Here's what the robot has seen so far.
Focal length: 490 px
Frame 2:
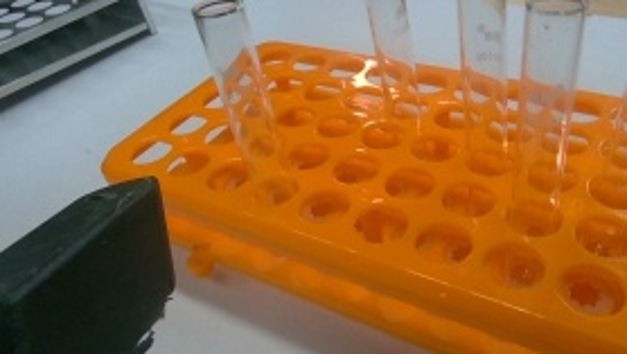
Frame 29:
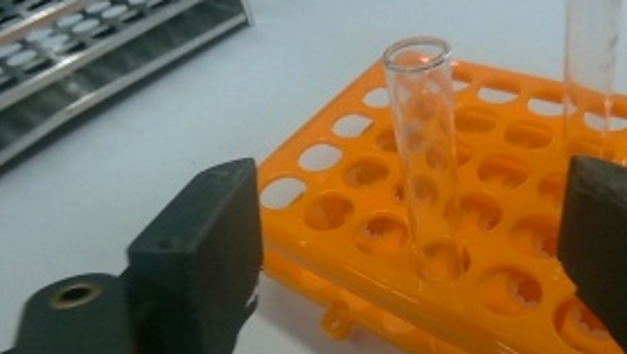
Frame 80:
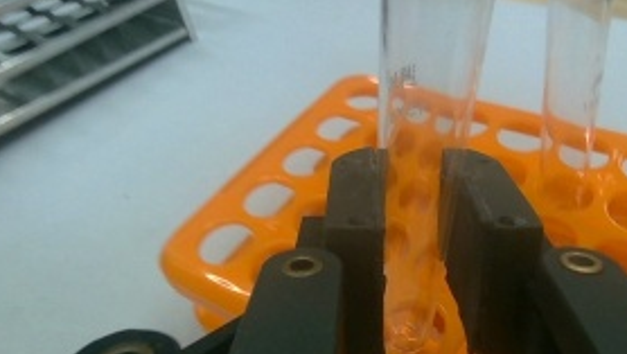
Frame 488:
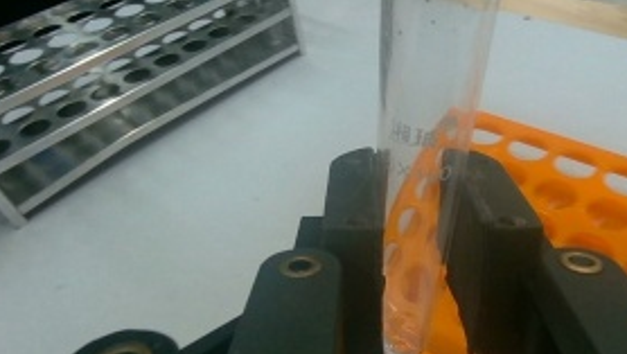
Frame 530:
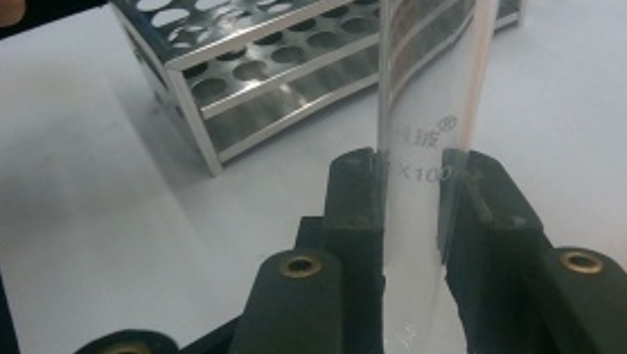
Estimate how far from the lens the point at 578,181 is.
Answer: Approximately 23.4 cm.
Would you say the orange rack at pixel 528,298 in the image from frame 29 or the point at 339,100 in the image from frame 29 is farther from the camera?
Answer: That would be the point at 339,100 in the image from frame 29.
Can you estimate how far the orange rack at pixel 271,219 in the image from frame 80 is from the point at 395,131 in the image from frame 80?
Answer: roughly 9.3 cm
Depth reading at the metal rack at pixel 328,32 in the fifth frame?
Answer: That's 28.3 cm.
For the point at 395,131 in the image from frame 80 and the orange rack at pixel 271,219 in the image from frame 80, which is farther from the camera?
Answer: My answer is the orange rack at pixel 271,219 in the image from frame 80.
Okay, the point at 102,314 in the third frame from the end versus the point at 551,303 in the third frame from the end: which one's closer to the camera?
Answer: That's the point at 551,303 in the third frame from the end.
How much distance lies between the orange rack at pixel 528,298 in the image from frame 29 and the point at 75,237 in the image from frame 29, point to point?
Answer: About 23.1 cm apart.
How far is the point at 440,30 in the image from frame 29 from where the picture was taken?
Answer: The depth is 34.7 cm.
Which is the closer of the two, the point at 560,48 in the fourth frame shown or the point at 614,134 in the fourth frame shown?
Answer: I'd say the point at 614,134 in the fourth frame shown.
